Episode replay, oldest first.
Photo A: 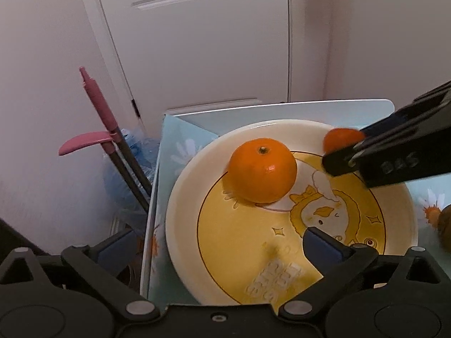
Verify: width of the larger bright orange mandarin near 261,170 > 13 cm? nope
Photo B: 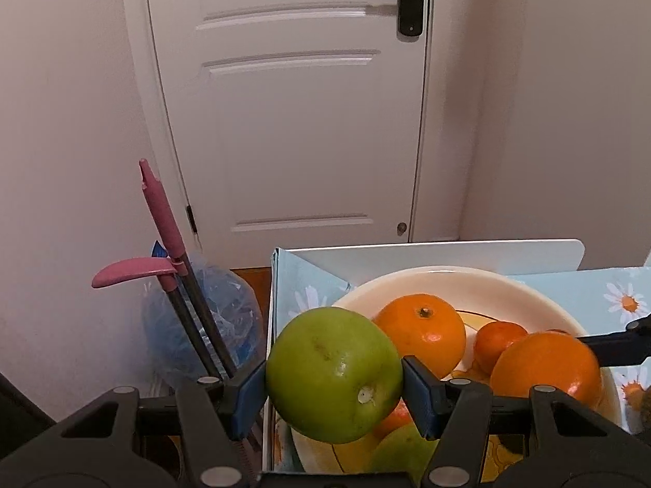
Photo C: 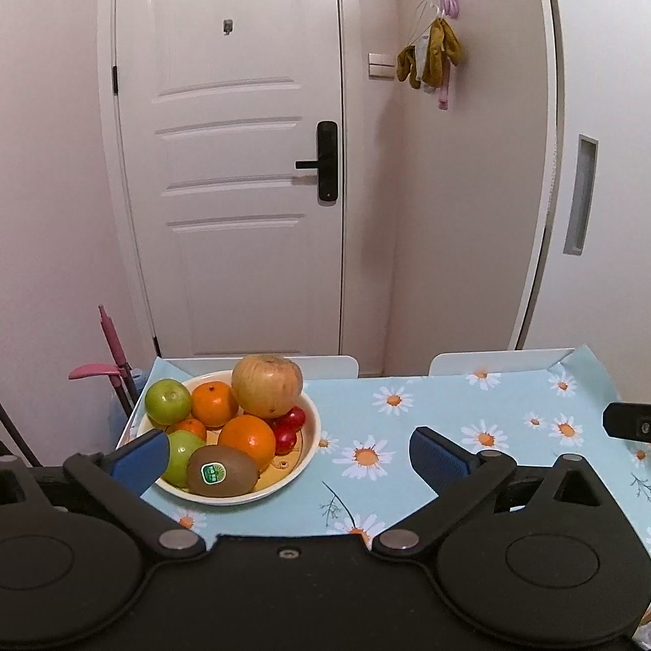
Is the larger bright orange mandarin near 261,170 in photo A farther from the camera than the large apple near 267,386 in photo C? nope
